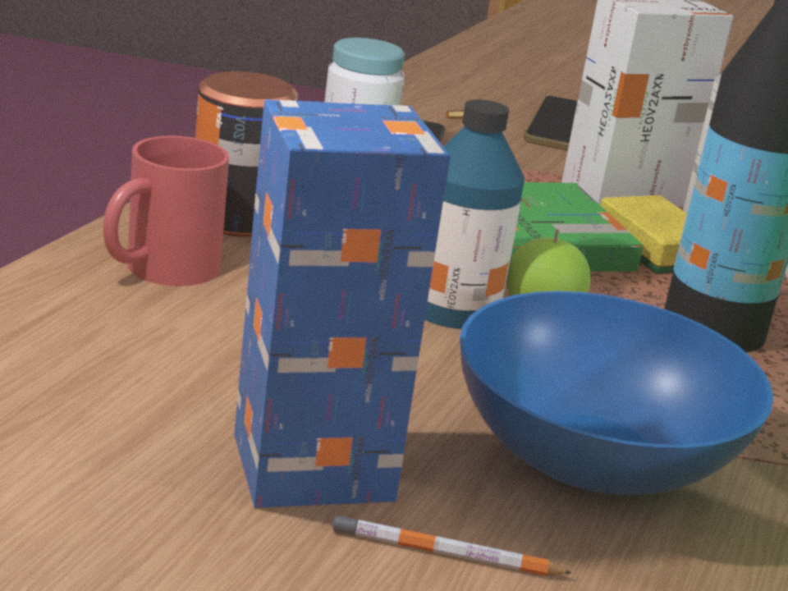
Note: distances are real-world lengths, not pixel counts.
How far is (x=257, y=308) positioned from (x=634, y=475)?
21.7 cm

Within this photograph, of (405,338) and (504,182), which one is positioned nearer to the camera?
(405,338)

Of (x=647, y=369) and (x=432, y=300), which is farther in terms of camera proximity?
(x=432, y=300)

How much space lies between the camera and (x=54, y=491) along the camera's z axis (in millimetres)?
690

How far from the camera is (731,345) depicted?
2.641ft

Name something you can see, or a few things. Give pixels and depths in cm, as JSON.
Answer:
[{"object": "box", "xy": [336, 300], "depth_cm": 65.4}, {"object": "pencil", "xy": [446, 547], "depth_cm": 68.1}]

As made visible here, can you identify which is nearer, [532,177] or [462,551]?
[462,551]

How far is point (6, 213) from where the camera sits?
99.16 inches

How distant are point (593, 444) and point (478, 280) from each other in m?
0.24

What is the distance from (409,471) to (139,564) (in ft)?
0.56

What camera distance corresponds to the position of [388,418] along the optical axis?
27.35 inches

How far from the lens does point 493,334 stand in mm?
816

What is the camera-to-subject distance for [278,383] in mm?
668

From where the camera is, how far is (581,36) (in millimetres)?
1725

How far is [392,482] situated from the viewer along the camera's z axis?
0.71 metres

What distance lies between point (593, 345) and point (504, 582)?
0.727ft

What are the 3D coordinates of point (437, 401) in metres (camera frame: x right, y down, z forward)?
(0.027, 0.066, 0.826)

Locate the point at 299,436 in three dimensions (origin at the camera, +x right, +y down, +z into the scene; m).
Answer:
(-0.049, 0.073, 0.686)
